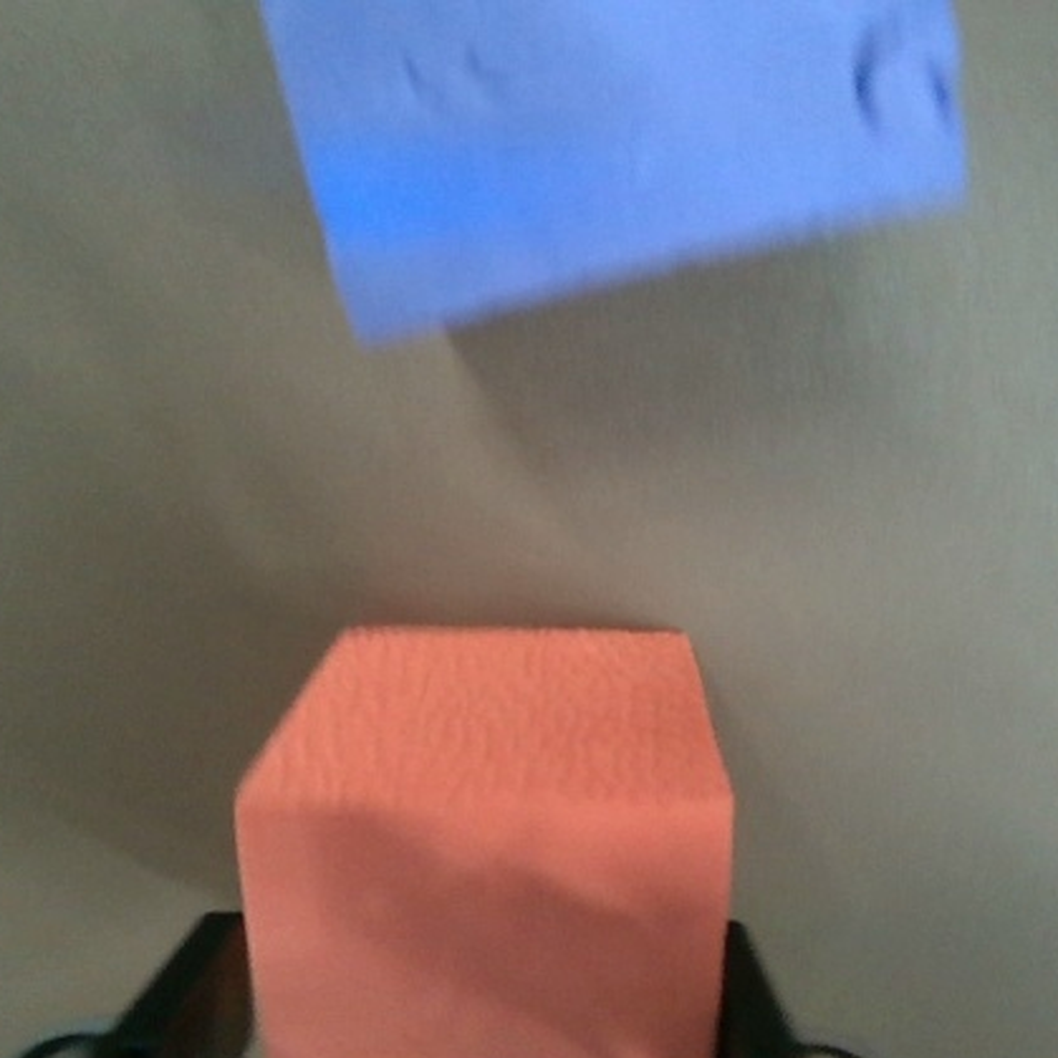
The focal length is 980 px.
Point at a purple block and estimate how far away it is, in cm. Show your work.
Position in the image: (630, 142)
Opposite edges: (306, 171), (965, 171)
Size in the image = 965 - 306 = 659 px
Physical size ≈ 5.9 cm
Distance = focal length × physical size / size in the image = 980 × 5.9 / 659 = 8.8 cm
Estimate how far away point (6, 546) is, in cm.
16.5
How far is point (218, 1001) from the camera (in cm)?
14.1
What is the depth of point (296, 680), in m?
0.170
